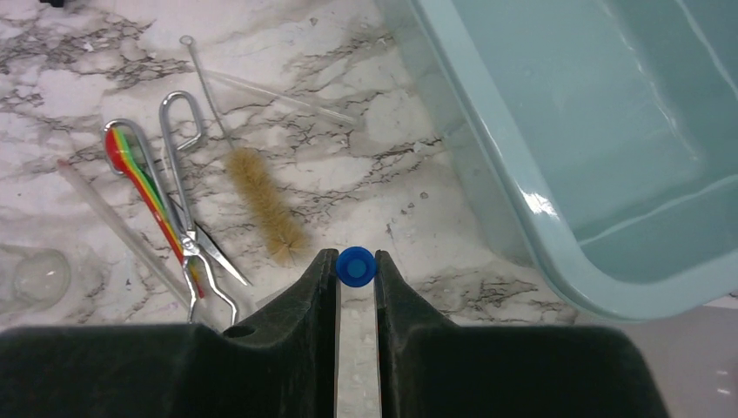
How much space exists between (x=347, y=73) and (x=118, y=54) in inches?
7.38

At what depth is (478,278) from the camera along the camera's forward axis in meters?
0.264

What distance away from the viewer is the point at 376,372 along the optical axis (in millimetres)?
255

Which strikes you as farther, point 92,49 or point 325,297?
point 92,49

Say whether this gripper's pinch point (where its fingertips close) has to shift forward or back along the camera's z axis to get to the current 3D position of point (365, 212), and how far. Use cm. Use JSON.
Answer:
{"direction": "forward", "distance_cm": 12.5}

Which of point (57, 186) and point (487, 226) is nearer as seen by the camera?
point (487, 226)

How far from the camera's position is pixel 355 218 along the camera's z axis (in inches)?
10.78

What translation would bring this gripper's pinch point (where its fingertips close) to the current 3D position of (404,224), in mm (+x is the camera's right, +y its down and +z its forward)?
(29, -10, 123)

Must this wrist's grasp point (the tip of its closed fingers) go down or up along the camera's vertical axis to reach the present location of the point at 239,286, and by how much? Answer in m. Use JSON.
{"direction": "down", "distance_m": 0.034}

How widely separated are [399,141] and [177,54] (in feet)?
0.633

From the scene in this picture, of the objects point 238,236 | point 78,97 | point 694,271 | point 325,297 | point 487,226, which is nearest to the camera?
point 325,297

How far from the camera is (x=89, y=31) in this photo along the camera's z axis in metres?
0.306

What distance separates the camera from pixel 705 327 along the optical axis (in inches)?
10.00

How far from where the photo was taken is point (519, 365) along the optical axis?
0.104ft

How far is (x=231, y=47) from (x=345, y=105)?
0.105 m

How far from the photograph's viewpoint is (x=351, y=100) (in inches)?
11.37

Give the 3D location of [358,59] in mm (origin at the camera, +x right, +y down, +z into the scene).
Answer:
(-10, -118, 294)

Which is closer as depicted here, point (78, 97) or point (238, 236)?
point (238, 236)

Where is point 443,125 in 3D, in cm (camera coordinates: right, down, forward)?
(5.1, -6.1, 27.0)

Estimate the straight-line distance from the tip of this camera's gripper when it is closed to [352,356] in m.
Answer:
0.136

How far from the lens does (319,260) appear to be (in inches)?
5.15

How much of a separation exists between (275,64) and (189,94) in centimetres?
7.1

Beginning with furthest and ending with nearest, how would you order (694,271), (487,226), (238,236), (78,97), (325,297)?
1. (78,97)
2. (238,236)
3. (487,226)
4. (694,271)
5. (325,297)

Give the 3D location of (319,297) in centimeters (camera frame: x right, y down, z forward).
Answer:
(-1.3, 2.2, 9.6)

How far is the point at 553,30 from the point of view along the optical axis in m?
0.288

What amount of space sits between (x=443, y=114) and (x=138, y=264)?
0.246 m

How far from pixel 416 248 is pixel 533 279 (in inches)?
3.30
